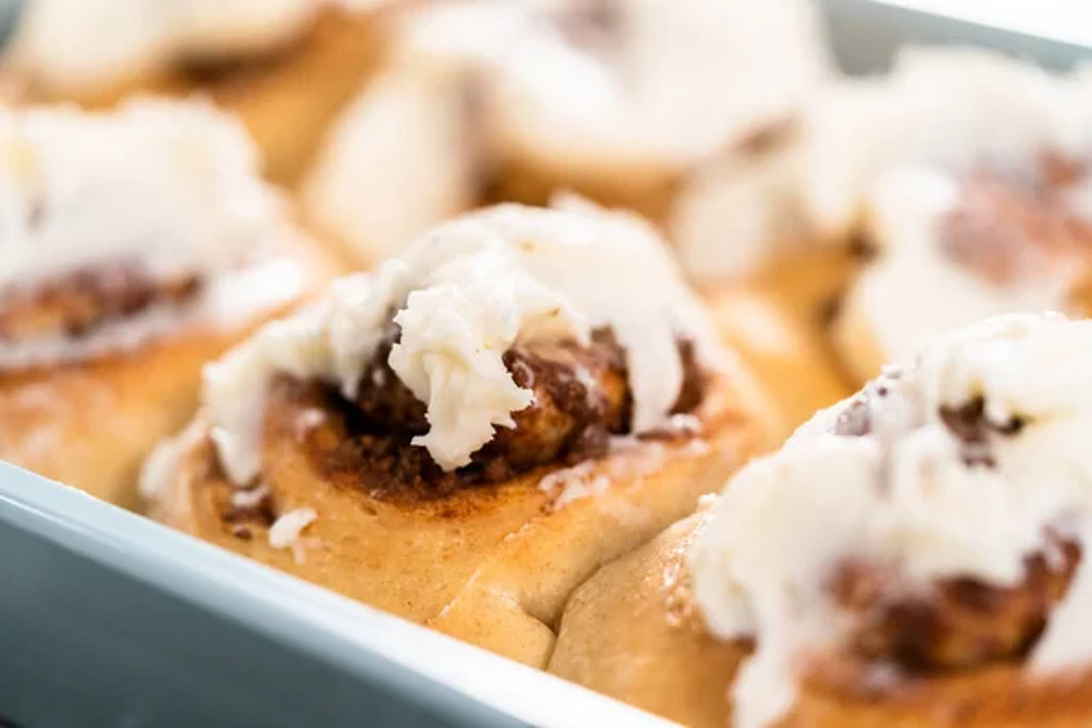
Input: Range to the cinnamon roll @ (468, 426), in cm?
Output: Looks like 25.1 cm.
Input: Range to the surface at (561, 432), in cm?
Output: Looks like 26.0 cm.
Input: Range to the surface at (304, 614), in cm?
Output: Looks like 22.1 cm.
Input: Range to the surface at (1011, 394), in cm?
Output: Looks like 22.1 cm.
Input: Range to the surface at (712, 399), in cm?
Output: Looks like 28.3 cm.
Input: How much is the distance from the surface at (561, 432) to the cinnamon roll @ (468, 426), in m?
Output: Around 0.015 m, point to point.
